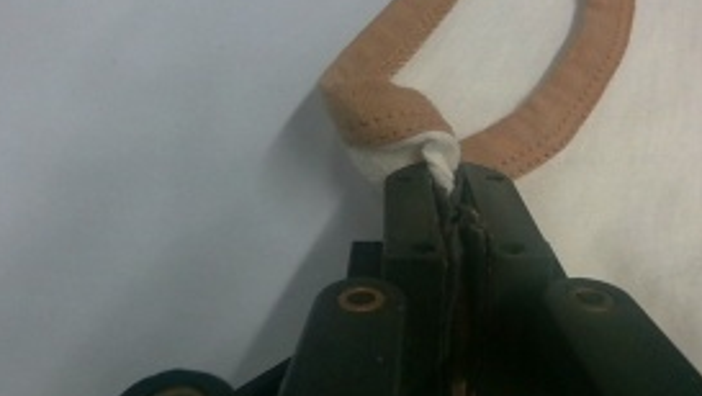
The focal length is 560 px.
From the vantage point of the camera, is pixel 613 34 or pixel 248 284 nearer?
pixel 248 284

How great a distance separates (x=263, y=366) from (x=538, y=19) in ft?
0.321

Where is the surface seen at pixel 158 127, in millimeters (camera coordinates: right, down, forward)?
(-40, -15, 118)

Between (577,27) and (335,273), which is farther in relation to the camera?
(577,27)

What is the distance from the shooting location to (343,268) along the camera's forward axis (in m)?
0.107

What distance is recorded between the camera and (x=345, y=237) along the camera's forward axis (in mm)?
108

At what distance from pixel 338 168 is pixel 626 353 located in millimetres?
61

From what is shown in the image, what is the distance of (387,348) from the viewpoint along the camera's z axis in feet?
0.208

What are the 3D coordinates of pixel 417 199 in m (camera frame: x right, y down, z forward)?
(0.011, 0.000, 0.087)

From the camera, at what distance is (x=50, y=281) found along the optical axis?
0.352 feet

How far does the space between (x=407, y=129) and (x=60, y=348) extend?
7.3 centimetres

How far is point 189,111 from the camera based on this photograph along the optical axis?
0.120m

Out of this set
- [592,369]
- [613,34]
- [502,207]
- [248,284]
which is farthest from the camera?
[613,34]

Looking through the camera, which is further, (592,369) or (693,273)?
(693,273)

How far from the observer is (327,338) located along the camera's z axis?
0.066m

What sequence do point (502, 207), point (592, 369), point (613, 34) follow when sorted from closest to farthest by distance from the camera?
point (592, 369), point (502, 207), point (613, 34)

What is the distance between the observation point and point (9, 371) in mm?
102

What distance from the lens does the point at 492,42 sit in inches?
4.97

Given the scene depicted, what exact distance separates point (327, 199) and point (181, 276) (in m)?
0.031

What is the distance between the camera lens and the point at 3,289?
10.7cm

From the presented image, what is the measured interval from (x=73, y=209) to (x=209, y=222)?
0.087 ft

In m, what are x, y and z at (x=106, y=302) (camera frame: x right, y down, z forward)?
(-0.045, 0.019, 0.106)

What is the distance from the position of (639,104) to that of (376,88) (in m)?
0.063
